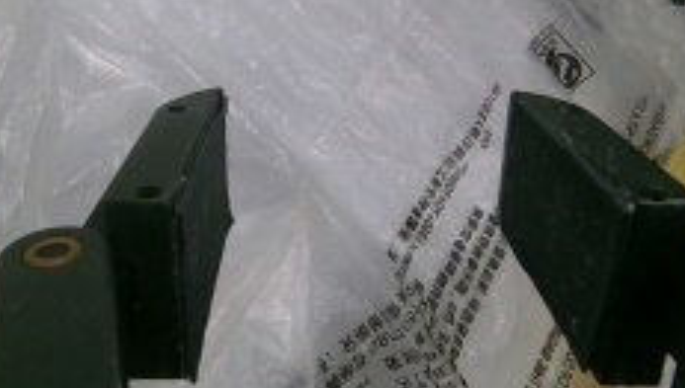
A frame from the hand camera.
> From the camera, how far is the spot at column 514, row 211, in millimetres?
103
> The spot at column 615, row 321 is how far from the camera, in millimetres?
78
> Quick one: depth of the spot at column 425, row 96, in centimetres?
17.6
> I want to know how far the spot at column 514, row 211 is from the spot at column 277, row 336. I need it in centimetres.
6.0
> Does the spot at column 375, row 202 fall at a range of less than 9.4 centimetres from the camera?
no
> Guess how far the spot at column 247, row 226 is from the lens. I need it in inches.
5.5
